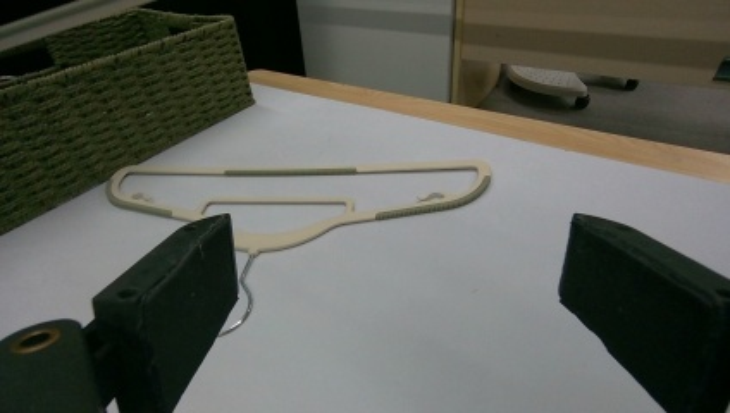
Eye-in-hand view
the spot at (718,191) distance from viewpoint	31.8 cm.
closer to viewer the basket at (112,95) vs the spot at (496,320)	The spot at (496,320).
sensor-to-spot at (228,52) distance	50.1 cm.
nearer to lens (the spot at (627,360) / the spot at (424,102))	The spot at (627,360).
